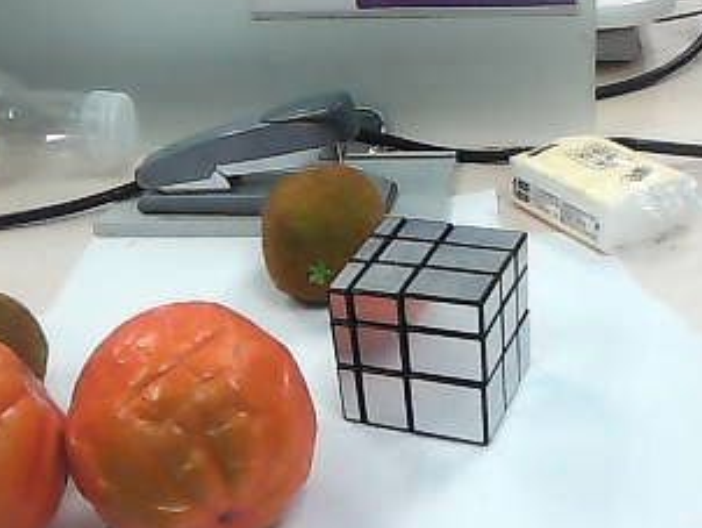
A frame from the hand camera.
As seen in the photo, which lies farther from the camera: the spot at column 68, row 324 or the spot at column 394, row 252?

The spot at column 68, row 324

In this picture, how far from the camera is the spot at column 473, row 394?

0.364 meters

Camera distance of the spot at column 391, row 159?

0.594 meters

Checking: how far is the spot at column 635, row 315 from my camera right now?

0.438 meters

